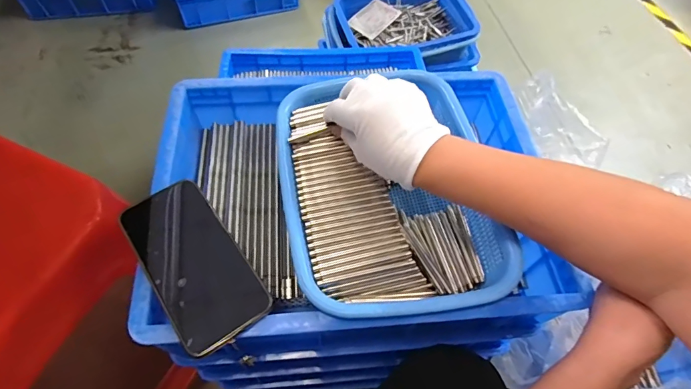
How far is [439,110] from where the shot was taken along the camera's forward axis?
19.02 inches

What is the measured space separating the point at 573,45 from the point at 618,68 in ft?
0.527

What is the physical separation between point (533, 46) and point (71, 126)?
1.399 meters

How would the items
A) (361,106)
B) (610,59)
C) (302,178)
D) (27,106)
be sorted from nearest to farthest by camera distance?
1. (361,106)
2. (302,178)
3. (27,106)
4. (610,59)

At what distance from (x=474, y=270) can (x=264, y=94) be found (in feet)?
1.038

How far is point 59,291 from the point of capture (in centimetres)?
42.1

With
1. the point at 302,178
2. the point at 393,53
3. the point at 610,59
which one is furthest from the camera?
the point at 610,59

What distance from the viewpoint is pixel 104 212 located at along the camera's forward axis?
45.1cm

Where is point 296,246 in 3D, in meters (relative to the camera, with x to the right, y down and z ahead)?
(-0.045, 0.048, 0.373)

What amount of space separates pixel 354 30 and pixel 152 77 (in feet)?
2.186

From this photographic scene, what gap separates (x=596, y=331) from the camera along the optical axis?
1.056 ft

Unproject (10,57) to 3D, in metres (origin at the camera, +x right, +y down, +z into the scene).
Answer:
(-1.030, -0.420, 1.246)

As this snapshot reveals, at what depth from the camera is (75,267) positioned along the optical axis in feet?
1.406

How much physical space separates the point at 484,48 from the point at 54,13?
4.681 ft

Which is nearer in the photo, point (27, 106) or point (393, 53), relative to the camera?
point (393, 53)

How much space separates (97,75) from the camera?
118.8 cm

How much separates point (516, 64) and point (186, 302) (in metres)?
1.276

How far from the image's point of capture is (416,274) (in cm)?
38.7

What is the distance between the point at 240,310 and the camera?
0.337 metres

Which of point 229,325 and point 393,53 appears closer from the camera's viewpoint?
point 229,325

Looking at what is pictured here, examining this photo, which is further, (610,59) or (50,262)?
(610,59)

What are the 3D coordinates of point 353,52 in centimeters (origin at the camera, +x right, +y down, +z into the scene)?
(1.6, -30.0, 85.7)

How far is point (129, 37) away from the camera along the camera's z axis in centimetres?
128.2
